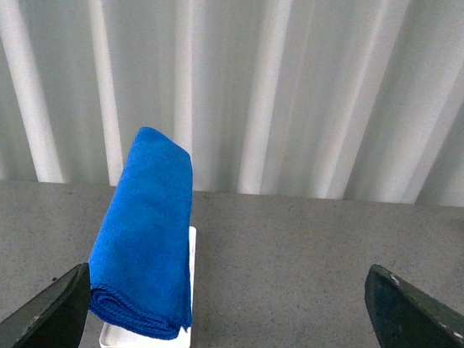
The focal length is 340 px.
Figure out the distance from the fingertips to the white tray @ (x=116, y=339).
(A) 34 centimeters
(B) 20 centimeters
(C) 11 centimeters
A
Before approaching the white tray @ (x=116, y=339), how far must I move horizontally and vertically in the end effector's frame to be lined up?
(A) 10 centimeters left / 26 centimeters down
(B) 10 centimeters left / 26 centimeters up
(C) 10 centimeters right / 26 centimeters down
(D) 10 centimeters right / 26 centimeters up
A
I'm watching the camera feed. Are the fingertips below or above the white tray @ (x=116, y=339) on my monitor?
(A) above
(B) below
A
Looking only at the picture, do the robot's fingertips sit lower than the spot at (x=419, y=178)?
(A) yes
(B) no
A
